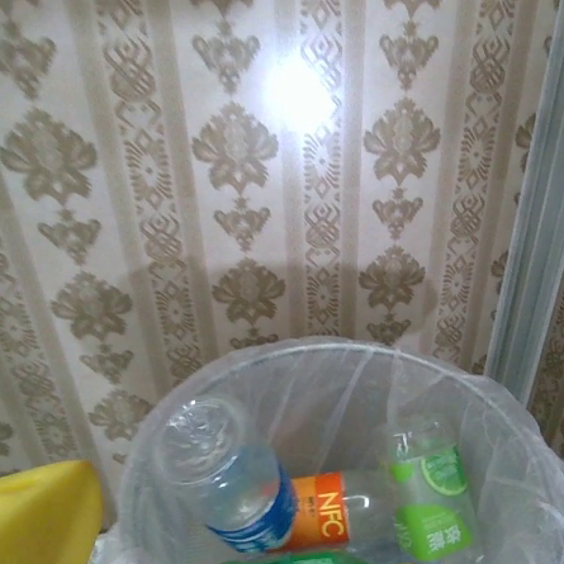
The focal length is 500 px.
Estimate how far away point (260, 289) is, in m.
0.47
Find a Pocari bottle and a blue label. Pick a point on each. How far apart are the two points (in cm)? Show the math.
Pocari bottle: at (223, 470), depth ≈ 33.0 cm
Blue label: at (268, 534), depth ≈ 34.2 cm
Offset across the image ≈ 5.6 cm
Depth offset = 34.2 - 33.0 = 1.2 cm
Total distance = √(offset across the image² + depth offset²) = √(5.6² + 1.2²) = 5.7 cm
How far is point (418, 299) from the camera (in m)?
0.52
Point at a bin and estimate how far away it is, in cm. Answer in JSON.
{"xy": [318, 394], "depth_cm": 43.2}
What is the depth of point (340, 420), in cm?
44.3
